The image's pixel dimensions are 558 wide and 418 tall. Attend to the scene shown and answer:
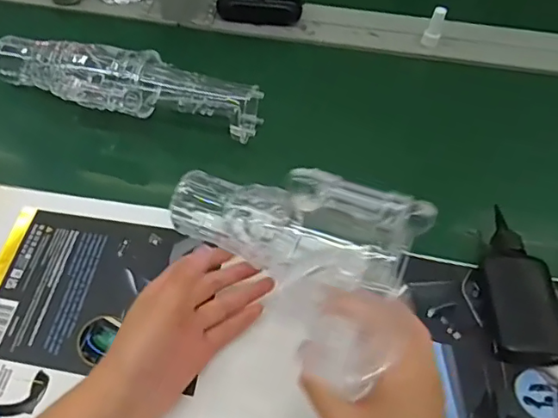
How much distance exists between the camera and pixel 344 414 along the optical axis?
336 mm

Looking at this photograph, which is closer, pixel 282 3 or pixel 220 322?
pixel 220 322

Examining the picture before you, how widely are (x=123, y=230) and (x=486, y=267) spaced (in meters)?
0.327

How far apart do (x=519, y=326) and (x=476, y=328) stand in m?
0.032

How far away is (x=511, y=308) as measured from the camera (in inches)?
18.47

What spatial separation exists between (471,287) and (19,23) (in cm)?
71.8

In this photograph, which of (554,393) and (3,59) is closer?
(554,393)

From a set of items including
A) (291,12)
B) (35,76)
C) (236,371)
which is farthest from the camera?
(291,12)

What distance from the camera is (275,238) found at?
0.387m

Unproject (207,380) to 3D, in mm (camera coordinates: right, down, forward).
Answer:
(-55, 132, 412)

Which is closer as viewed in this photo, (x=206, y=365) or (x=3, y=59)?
(x=206, y=365)

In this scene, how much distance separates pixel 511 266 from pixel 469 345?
8.2 cm

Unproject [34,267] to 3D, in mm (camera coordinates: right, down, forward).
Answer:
(-215, 52, 455)

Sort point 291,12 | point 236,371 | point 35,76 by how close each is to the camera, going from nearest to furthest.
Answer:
1. point 236,371
2. point 35,76
3. point 291,12

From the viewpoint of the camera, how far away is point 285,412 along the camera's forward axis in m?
0.406

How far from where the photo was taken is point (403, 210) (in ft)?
1.122

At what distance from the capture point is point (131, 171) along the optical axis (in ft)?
1.978

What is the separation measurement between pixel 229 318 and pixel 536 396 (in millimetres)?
245

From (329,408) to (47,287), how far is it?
0.259 metres

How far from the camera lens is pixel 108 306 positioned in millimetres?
442

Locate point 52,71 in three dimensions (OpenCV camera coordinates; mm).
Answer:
(-239, -145, 543)

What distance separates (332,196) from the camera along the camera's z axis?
36.0cm

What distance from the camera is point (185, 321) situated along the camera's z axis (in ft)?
1.235
